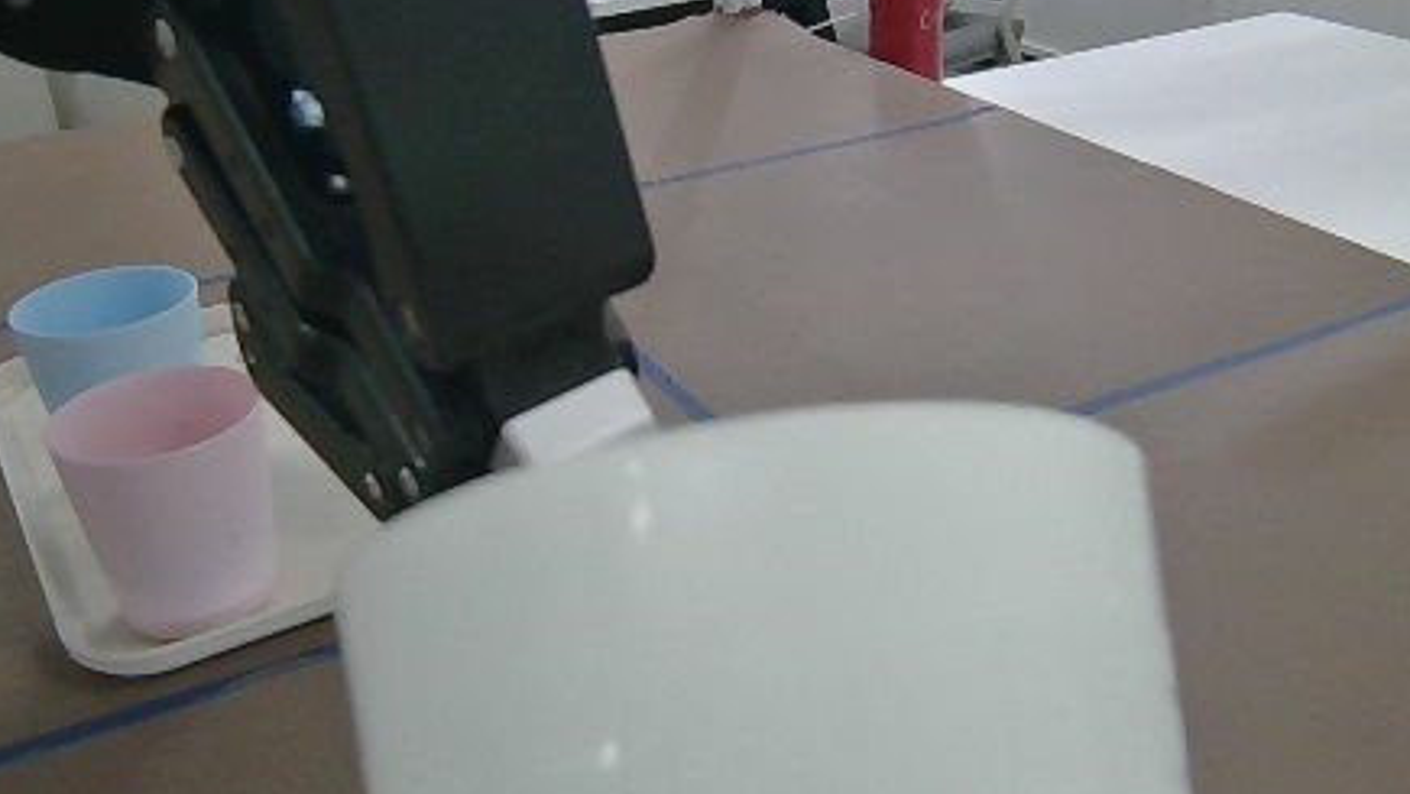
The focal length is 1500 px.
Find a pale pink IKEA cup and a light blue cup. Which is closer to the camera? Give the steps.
Pale pink IKEA cup: pixel (124, 435), depth ≈ 57.6 cm
Light blue cup: pixel (111, 322), depth ≈ 67.7 cm
Depths: 57.6 < 67.7
Closer to the camera: pale pink IKEA cup
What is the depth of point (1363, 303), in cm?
77.0
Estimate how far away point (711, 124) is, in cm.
111.9
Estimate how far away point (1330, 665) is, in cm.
51.3
